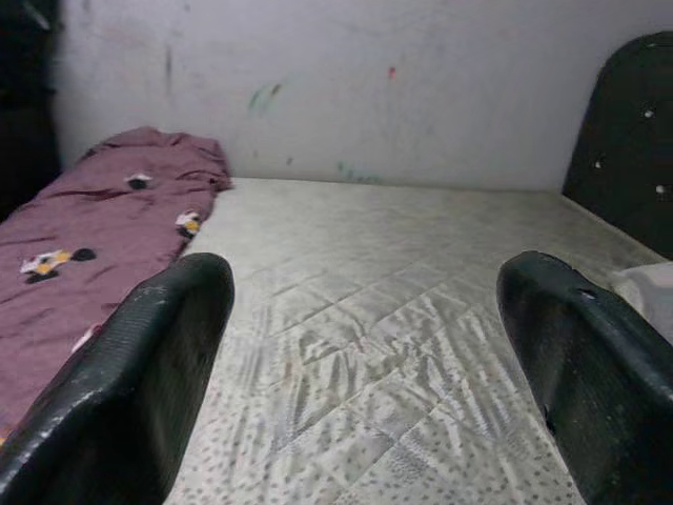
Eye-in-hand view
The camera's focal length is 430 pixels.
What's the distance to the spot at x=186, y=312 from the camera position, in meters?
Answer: 0.076
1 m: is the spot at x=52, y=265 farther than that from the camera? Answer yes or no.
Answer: No.
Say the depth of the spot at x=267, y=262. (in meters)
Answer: 0.929
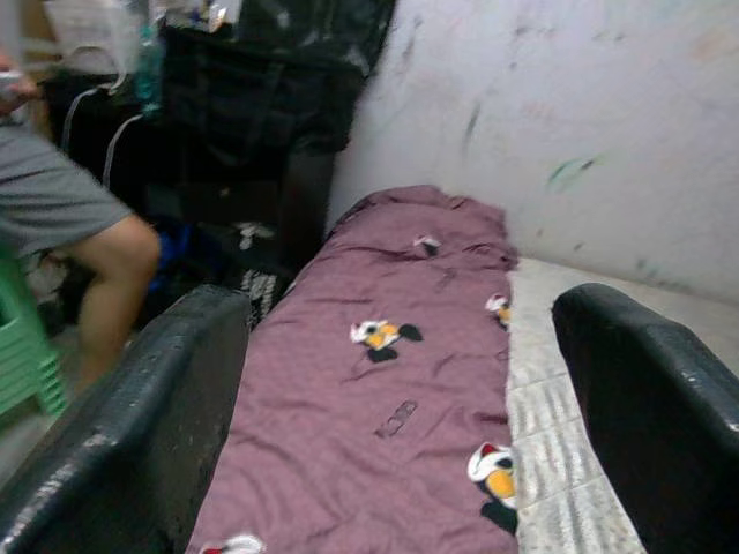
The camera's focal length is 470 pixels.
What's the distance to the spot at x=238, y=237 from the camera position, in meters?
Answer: 1.195
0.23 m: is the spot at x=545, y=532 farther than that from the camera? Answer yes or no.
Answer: Yes.
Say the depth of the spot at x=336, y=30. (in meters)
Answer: 1.265
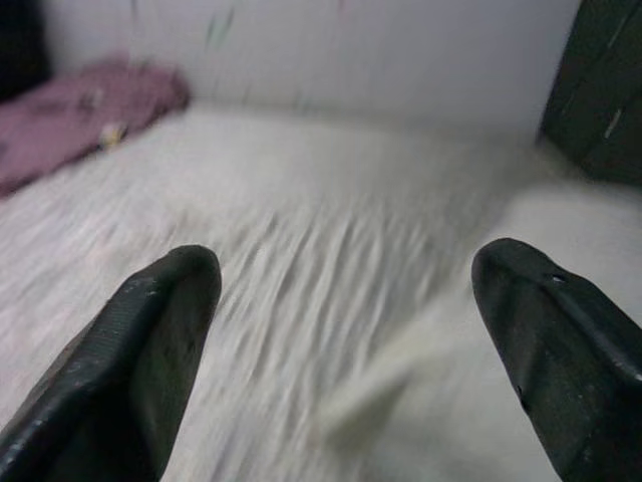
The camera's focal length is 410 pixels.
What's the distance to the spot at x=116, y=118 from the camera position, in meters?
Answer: 1.172
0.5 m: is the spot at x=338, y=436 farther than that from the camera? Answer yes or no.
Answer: No.
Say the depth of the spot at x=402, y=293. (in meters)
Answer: 0.598
